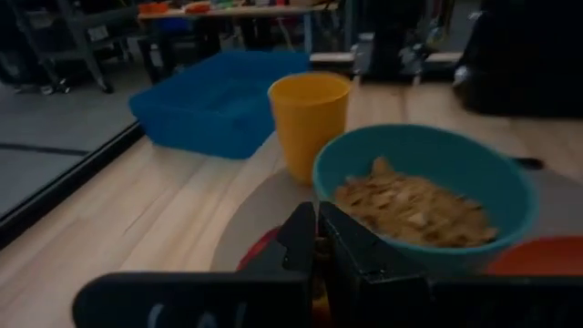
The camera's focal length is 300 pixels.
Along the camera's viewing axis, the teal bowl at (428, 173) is 27.6 centimetres out.
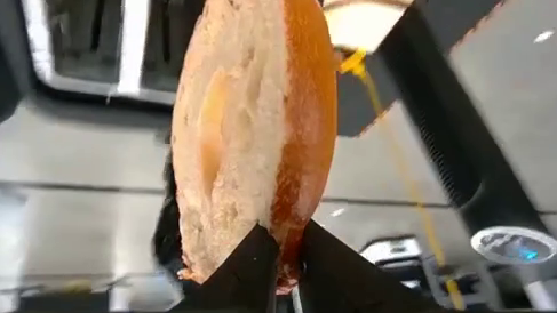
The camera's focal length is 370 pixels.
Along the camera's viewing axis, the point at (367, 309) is 6.0 centimetres out.
